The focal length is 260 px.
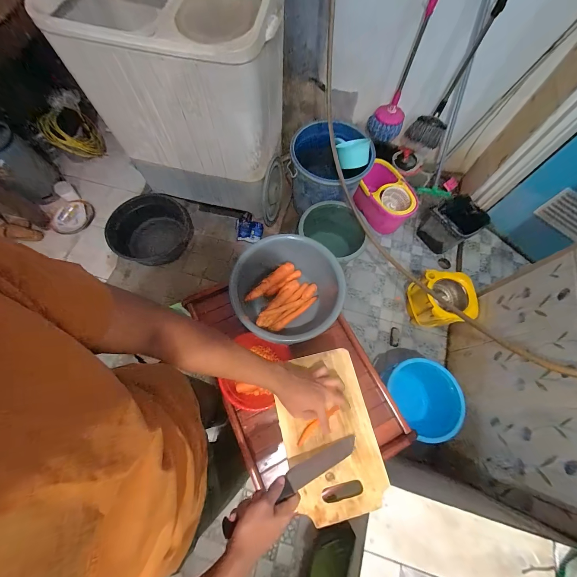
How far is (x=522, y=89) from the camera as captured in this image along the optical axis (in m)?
1.270

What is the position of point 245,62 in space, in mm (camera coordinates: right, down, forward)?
(-132, -695, 799)

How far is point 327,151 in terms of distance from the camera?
1.452 meters

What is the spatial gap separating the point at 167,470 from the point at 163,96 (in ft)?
3.652

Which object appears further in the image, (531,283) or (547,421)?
(531,283)

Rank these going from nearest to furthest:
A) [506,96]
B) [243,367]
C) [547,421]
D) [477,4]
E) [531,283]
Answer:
[243,367]
[547,421]
[531,283]
[477,4]
[506,96]

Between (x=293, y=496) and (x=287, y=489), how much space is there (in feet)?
0.045

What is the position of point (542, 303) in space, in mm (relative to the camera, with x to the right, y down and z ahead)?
(875, 53, 897)

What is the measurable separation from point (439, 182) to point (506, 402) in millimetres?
1365

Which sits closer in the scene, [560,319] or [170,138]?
[560,319]

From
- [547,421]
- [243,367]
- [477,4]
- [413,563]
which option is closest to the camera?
[243,367]

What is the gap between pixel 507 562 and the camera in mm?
548

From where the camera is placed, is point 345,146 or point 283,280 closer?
point 283,280

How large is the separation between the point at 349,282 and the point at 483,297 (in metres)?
0.643

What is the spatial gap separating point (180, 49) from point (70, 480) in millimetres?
995

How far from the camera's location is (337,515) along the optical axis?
47.6cm

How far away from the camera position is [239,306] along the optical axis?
2.181 ft

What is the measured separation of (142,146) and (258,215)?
628 millimetres

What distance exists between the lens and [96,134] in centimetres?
151.2

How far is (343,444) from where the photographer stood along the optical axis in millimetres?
506

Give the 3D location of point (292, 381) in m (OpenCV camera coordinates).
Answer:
(0.007, 0.170, 0.475)

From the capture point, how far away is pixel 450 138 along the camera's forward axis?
59.18 inches

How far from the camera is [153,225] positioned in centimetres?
144.9
